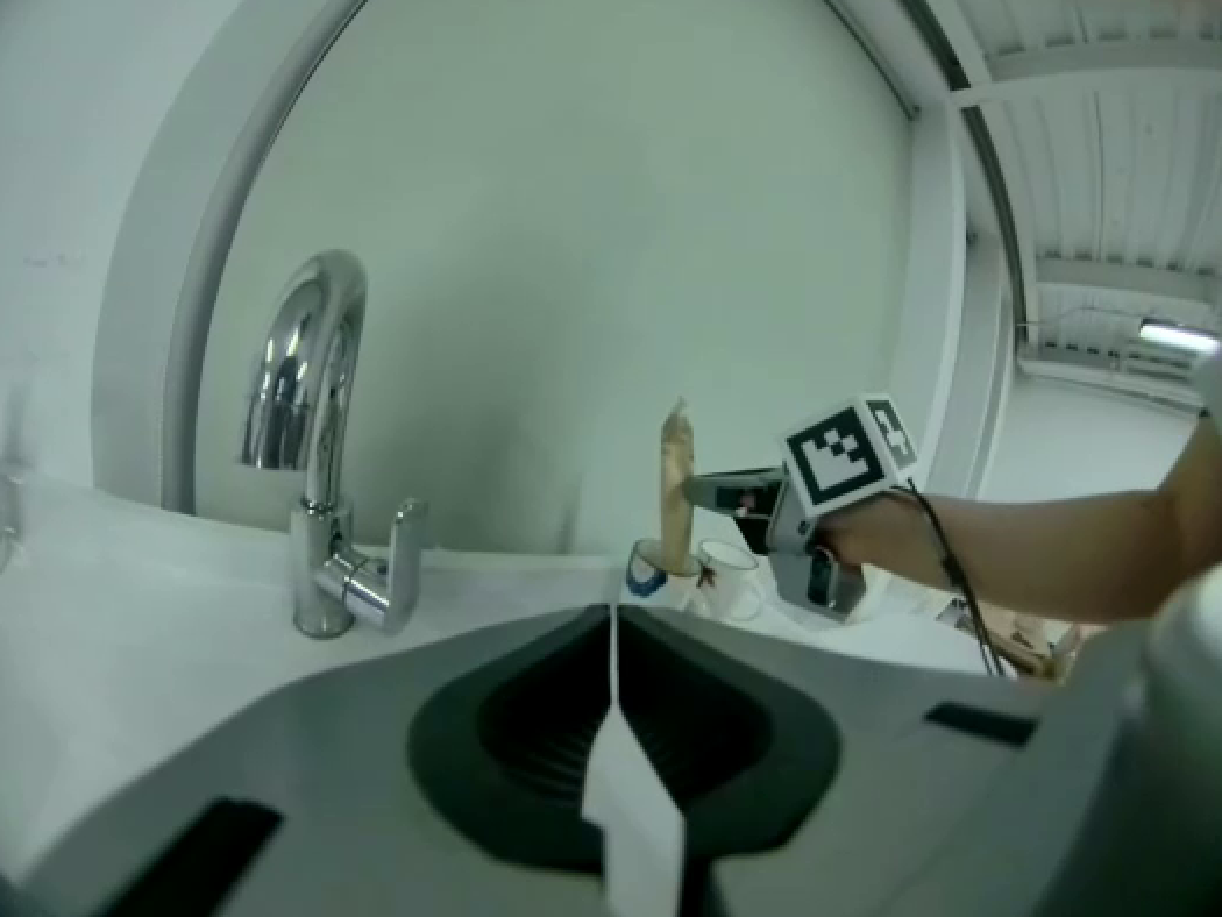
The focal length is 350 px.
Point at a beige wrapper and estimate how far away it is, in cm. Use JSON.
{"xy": [678, 457], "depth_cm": 33.9}
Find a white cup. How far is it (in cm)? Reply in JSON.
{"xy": [652, 585], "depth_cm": 33.2}
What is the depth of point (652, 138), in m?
0.455
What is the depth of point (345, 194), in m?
0.294
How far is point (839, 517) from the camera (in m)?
0.227
